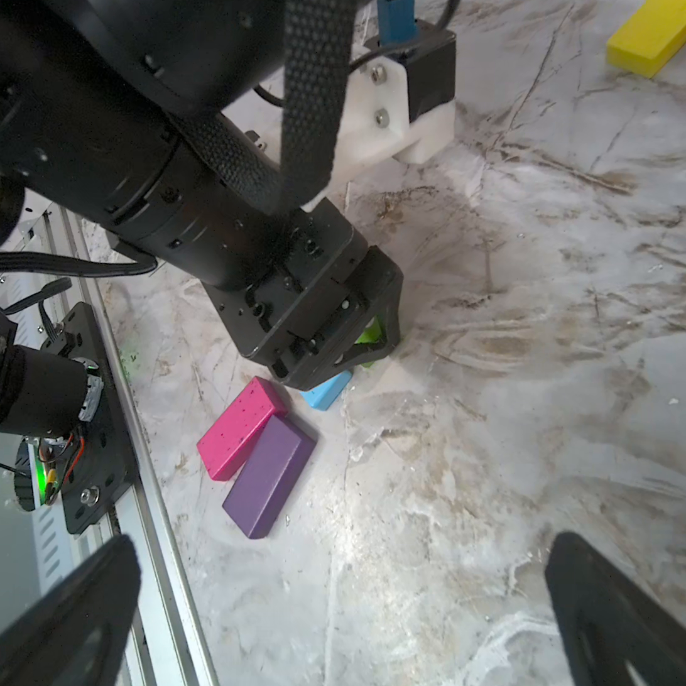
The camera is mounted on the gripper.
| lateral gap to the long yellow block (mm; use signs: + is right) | +165 |
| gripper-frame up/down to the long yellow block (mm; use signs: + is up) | +116 |
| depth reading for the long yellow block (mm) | 223 |
